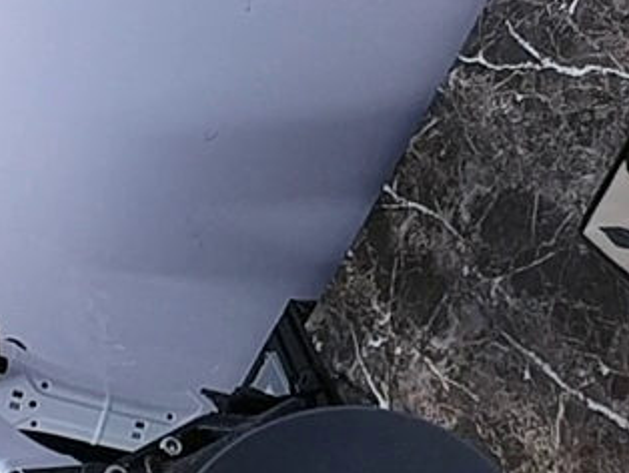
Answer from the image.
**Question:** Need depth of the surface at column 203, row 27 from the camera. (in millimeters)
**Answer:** 657 millimeters

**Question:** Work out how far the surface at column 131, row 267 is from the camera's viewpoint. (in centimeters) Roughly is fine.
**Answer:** 75 centimeters

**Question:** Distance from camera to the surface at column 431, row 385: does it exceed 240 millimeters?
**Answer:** yes

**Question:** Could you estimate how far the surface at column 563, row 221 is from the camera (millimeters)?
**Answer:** 503 millimeters

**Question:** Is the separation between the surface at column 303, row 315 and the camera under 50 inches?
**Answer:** yes

